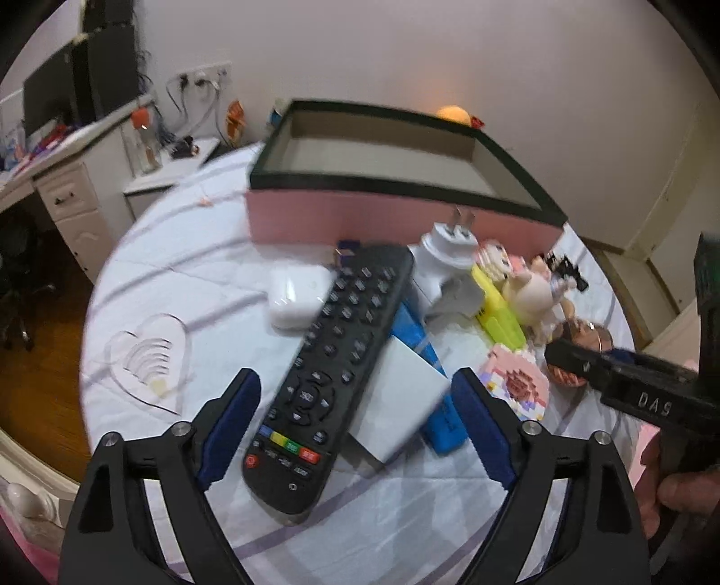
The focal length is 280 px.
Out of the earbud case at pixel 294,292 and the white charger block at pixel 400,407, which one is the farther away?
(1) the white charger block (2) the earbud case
(2)
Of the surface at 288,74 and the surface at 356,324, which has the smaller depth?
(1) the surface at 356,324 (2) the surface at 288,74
(1)
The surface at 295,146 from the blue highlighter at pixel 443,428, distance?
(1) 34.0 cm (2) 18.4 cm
(1)
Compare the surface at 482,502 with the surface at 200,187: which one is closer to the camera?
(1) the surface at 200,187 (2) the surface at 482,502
(2)
